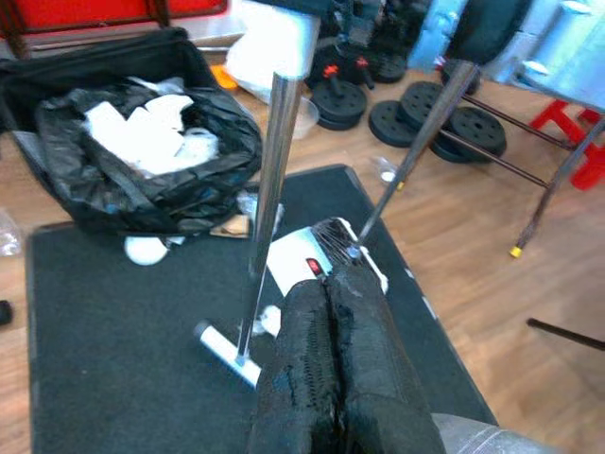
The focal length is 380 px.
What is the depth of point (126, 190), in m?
0.769
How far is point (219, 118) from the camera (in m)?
0.897
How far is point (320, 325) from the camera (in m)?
0.076
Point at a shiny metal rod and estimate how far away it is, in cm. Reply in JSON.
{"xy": [450, 95], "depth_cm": 60.6}
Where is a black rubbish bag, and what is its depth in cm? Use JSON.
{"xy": [51, 111], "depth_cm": 83.3}
